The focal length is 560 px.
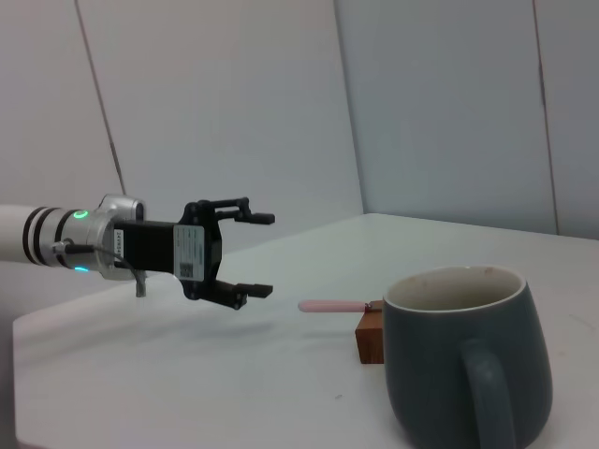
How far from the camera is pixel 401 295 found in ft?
1.139

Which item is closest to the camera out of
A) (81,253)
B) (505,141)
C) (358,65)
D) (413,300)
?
(413,300)

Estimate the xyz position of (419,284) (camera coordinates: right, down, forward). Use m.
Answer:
(0.072, 0.037, 0.358)

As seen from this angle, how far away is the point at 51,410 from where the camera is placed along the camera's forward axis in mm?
475

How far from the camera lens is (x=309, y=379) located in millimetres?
444

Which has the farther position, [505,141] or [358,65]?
[358,65]

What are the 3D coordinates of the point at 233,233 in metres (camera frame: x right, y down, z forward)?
(-0.119, 0.012, 0.928)

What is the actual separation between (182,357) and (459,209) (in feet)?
1.699

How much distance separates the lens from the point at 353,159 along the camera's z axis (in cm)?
102.5

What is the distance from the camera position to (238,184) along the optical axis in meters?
0.922

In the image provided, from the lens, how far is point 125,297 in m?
0.783

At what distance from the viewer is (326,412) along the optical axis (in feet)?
1.286

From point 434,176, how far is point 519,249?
24.9 cm

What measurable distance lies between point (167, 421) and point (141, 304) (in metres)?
0.338

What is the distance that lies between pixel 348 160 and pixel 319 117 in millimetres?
96

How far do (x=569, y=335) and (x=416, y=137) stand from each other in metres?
0.522

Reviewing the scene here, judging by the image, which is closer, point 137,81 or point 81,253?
point 81,253

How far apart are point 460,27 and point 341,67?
0.246 meters

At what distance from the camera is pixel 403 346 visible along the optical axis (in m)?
0.308

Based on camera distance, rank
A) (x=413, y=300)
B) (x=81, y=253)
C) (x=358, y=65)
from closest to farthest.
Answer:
(x=413, y=300)
(x=81, y=253)
(x=358, y=65)

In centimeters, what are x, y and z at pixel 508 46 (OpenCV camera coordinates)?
(26.5, -23.4, 74.6)

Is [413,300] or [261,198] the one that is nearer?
[413,300]

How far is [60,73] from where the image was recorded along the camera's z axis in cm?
77.8
